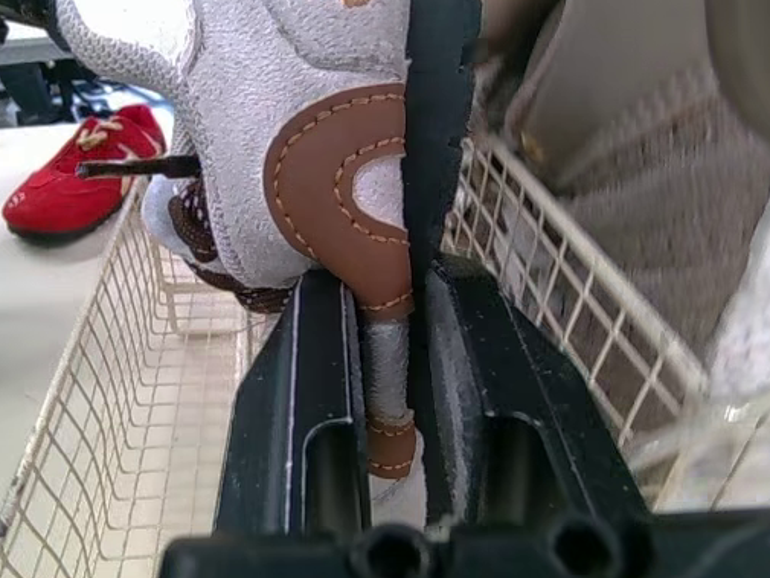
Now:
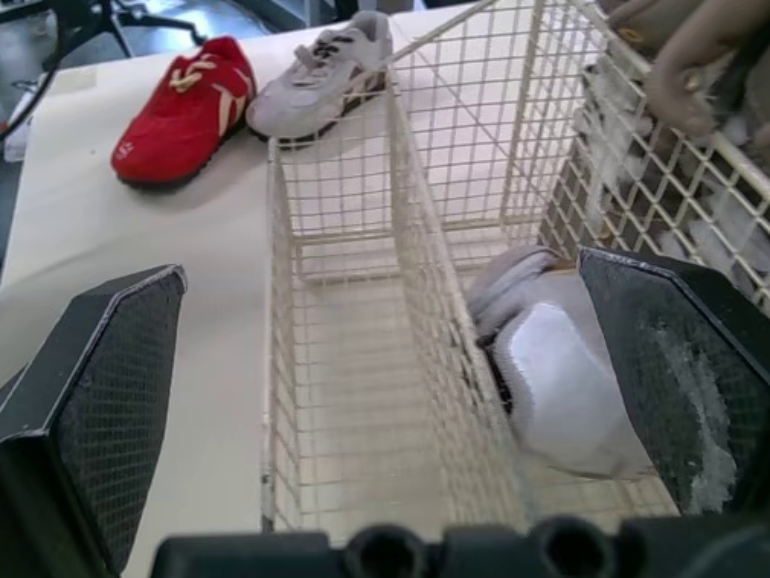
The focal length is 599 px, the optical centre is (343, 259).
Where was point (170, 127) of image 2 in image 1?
[68, 181]
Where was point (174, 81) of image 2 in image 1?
[81, 139]
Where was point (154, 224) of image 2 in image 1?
[36, 274]
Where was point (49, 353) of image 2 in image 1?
on the gripper
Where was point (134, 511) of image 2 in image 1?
on the gripper
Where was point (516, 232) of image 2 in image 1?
hidden
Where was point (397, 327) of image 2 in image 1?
hidden
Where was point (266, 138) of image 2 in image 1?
hidden
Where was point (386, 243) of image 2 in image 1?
hidden
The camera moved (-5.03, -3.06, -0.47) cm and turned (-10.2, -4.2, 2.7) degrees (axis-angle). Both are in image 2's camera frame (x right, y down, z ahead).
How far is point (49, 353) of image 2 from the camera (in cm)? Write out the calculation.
Same point in image 1: it moves with the camera, so can't triangulate
Depth ≈ 6.8 cm
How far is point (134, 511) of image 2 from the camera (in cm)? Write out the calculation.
Same point in image 1: it moves with the camera, so can't triangulate
Depth ≈ 7.5 cm
